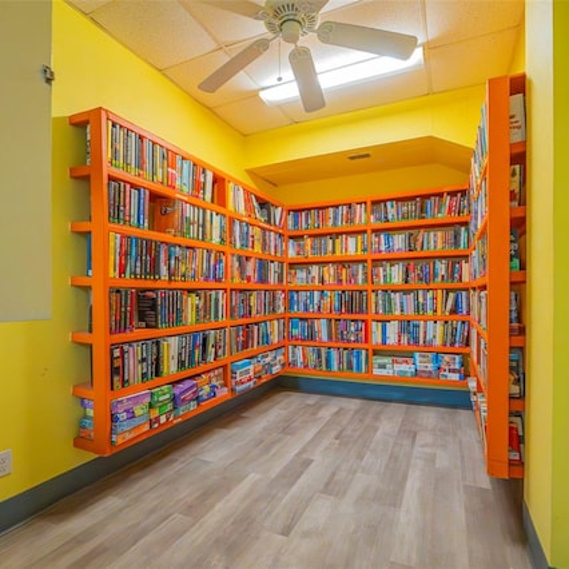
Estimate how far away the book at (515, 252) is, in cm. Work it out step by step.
Opposite edges: (515, 229), (515, 271)
Real size ~ 19.5 cm
Apparent size = 271 - 229 = 42 px
Focal length ~ 340 px
Distance from the camera = focal length * real size / apparent size = 340 * 19.5 / 42 = 157.9 cm
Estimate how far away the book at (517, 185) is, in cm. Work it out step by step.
Opposite edges: (517, 164), (516, 206)
Real size ~ 19.5 cm
Apparent size = sqrt((517 - 516)**2 + (206 - 164)**2) = 42 px
Distance from the camera = focal length * real size / apparent size = 340 * 19.5 / 42 = 157.9 cm
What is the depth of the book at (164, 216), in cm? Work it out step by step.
Opposite edges: (166, 198), (166, 233)
Real size ~ 24.3 cm
Apparent size = 233 - 198 = 35 px
Distance from the camera = focal length * real size / apparent size = 340 * 24.3 / 35 = 236.1 cm
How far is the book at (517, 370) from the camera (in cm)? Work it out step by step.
Opposite edges: (516, 348), (516, 397)
Real size ~ 22.6 cm
Apparent size = 397 - 348 = 49 px
Distance from the camera = focal length * real size / apparent size = 340 * 22.6 / 49 = 156.8 cm
